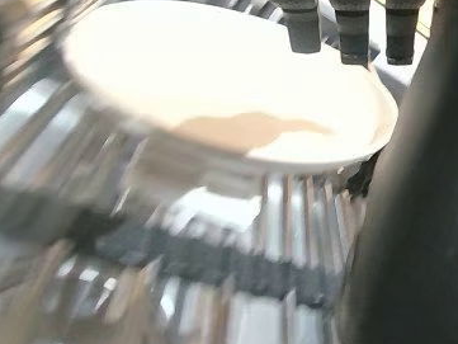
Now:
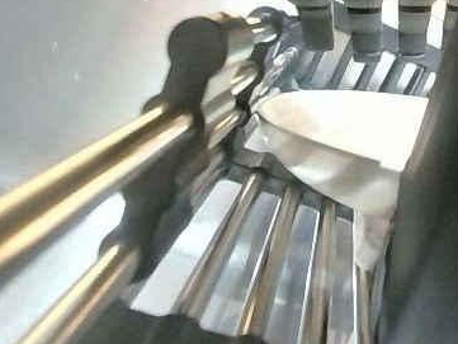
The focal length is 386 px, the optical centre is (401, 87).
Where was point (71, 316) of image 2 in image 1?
out of view
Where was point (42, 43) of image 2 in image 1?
out of view
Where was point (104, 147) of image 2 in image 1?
out of view
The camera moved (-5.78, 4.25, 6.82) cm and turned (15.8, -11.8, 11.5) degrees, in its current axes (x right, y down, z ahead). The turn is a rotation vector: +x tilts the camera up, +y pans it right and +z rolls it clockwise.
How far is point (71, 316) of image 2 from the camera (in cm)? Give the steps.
Match in image 1: out of view, so can't triangulate
Depth ≈ 7.1 cm
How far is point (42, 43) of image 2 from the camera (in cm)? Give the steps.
Match in image 1: out of view, so can't triangulate
Depth ≈ 29.9 cm
